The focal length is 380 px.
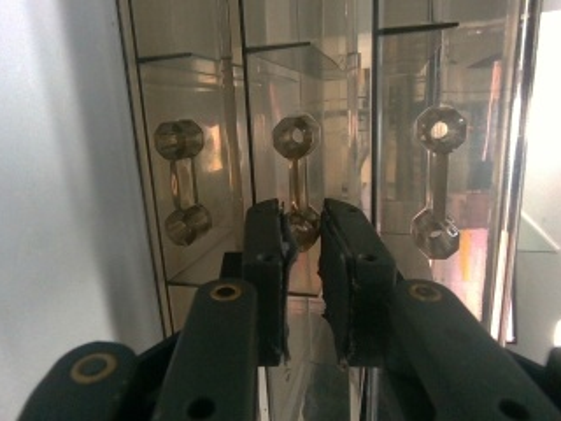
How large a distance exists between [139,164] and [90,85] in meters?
0.024

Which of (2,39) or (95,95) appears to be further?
(95,95)

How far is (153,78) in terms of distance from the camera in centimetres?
9.4

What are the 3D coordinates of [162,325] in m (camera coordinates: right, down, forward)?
(-0.038, 0.037, 0.122)

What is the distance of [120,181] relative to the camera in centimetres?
11.2

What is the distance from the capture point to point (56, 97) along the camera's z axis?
9.0 cm

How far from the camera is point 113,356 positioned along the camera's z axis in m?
0.057

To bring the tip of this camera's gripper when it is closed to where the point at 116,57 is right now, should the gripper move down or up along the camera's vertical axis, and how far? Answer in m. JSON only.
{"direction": "up", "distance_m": 0.051}

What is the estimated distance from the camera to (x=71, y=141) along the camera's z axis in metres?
0.095

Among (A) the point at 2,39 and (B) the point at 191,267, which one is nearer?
(A) the point at 2,39

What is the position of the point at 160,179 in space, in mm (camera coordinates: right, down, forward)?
(-32, -8, 100)

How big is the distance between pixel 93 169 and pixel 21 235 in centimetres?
2.7

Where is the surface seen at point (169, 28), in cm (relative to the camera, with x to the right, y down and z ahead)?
(-2.7, -4.3, 9.0)

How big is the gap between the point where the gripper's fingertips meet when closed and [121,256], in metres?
0.055

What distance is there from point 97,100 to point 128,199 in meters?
0.030

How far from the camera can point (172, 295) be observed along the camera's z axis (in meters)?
0.114

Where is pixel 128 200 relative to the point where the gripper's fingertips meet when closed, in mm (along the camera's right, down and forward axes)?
(-53, -9, 4)

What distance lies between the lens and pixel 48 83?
8.8 centimetres

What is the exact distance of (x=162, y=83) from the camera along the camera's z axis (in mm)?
93

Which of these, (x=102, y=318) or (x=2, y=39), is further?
(x=102, y=318)

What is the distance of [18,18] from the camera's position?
0.262ft

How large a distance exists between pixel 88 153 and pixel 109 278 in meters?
0.036

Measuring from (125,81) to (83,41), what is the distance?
0.017 metres

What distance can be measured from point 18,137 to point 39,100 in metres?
0.010
